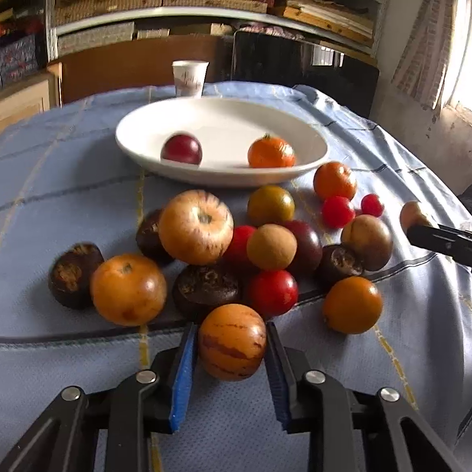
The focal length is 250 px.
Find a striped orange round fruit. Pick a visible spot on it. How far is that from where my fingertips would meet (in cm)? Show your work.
Where the fingertips would meet: at (229, 334), depth ≈ 13.1 cm
Striped orange round fruit: at (232, 342), depth ≈ 10.0 cm
Forward = object depth - fingertip depth = 10.0 - 13.1 = -3.1 cm
Right of the fingertips ≈ 0.1 cm
Down from the fingertips ≈ -0.5 cm
Total distance = √(forward² + right² + down²) = √((-3.1)² + 0.1² + (-0.5)²) = 3.1 cm
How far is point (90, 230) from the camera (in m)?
0.188
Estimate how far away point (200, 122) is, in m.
0.324
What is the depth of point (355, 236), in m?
0.173
